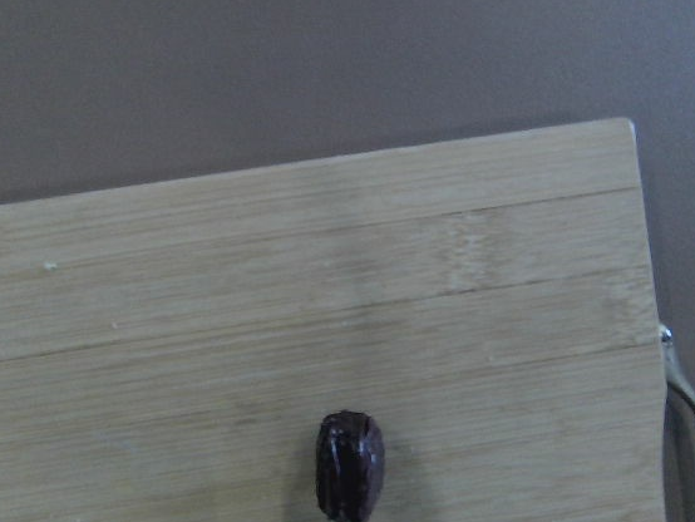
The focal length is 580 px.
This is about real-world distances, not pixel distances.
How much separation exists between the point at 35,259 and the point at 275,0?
10.3 cm

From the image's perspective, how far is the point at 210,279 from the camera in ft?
0.536

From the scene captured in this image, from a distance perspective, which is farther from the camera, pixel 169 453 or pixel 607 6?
pixel 607 6

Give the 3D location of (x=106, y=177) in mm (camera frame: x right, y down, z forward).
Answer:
(-72, -25, 173)

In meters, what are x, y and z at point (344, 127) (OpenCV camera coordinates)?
(-0.001, -0.041, 0.178)

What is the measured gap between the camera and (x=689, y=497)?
0.615 ft

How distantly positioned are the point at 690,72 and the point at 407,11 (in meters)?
0.093

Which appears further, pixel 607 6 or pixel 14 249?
pixel 607 6

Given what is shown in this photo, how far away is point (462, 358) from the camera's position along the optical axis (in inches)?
6.66

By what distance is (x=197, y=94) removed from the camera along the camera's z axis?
0.572ft

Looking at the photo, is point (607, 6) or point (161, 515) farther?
point (607, 6)

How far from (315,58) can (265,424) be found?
110mm

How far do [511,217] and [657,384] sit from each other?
66mm

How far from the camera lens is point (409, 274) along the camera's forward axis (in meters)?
0.168

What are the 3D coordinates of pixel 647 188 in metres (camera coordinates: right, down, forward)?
(0.095, -0.023, 0.187)

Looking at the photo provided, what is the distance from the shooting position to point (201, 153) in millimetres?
175

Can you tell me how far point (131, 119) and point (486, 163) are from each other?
0.346 feet

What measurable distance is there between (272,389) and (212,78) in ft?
0.308

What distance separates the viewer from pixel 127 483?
162 millimetres

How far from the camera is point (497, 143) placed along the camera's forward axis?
0.556 ft

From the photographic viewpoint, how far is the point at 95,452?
161 millimetres
